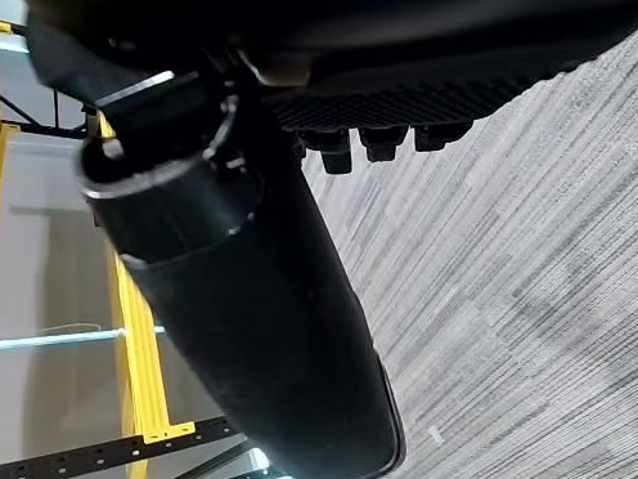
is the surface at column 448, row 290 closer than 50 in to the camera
Yes.

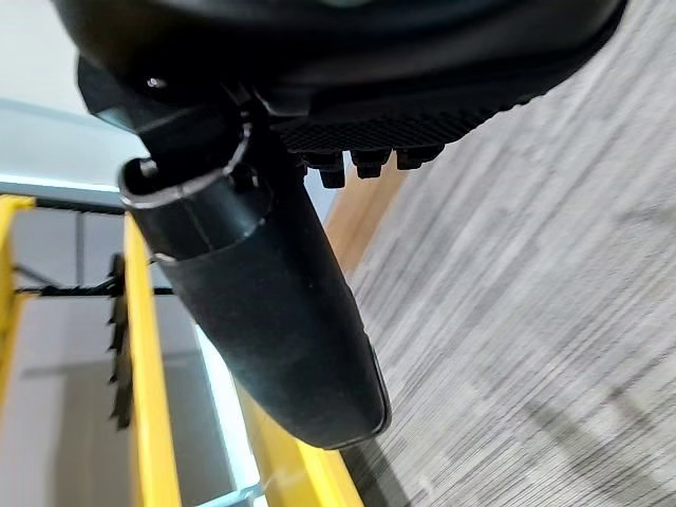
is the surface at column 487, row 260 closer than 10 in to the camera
No.

